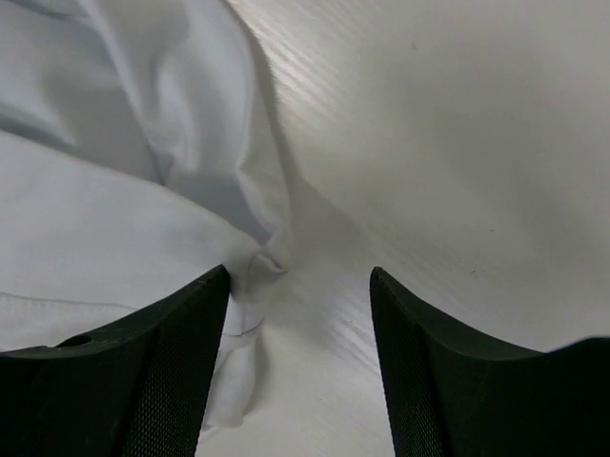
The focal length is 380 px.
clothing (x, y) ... column 95, row 190
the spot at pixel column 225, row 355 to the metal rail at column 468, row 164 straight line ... can't see any metal rail
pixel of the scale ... scale not visible
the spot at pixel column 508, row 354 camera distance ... 0.064 m
